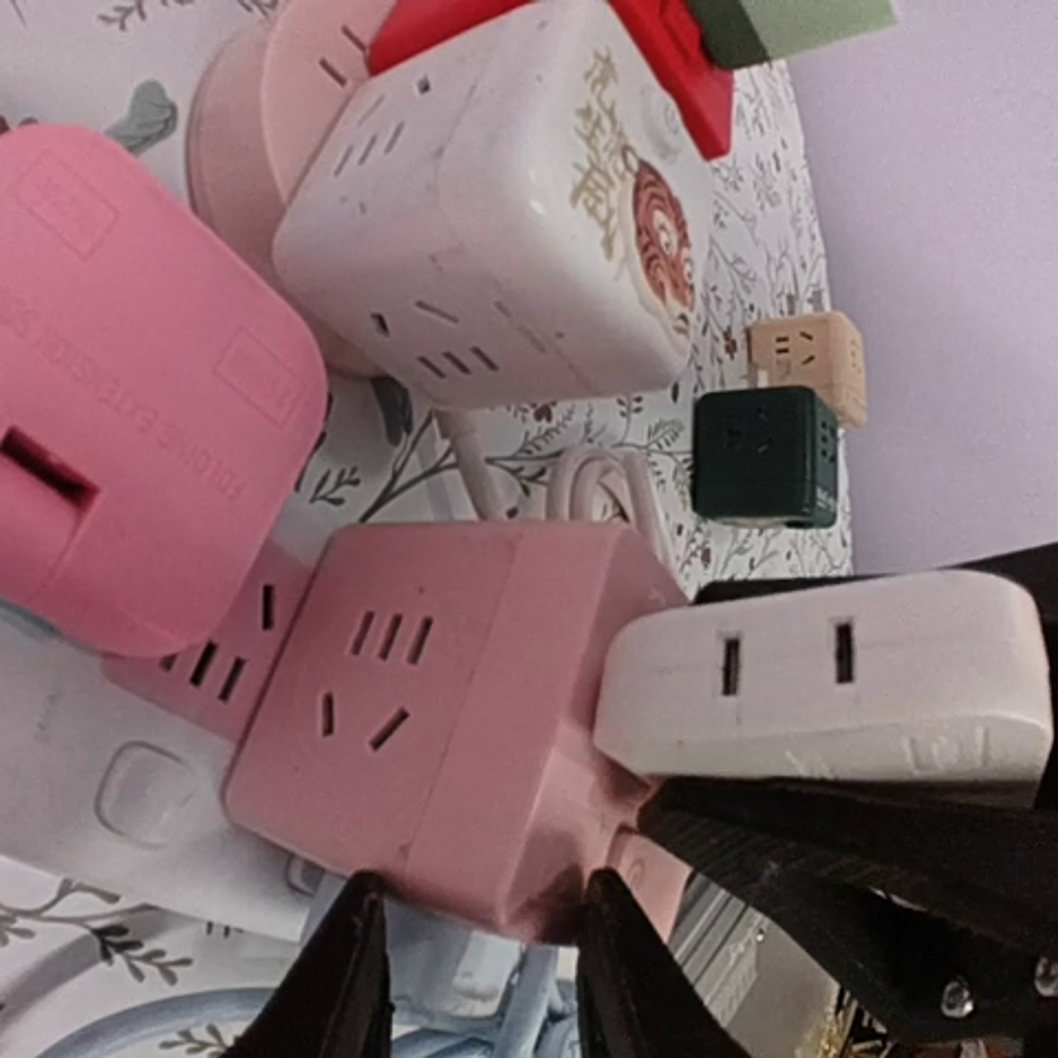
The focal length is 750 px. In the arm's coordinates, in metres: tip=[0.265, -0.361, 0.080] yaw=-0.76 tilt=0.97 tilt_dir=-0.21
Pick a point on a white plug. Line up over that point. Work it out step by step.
White plug: pixel (898, 677)
Where the gripper would land: (485, 907)
Offset right in the image ~ 0.014 m
Offset up in the image ~ 0.035 m
Image right, in the arm's axes = (cos(yaw), sin(yaw)) = (cos(-0.76), sin(-0.76)) = (0.725, -0.689)
Image up, in the arm's axes = (-sin(yaw), cos(yaw)) = (0.689, 0.725)
Move = offset right * image right + offset up * image up = 0.014 * (0.725, -0.689) + 0.035 * (0.689, 0.725) = (0.034, 0.016) m
Target = tip + move = (0.265, -0.361) + (0.034, 0.016) = (0.299, -0.345) m
Length of the move = sqrt(0.034**2 + 0.016**2) = 0.038 m
Already lined up (within 0.02 m)? 0.038 >= 0.02, so no
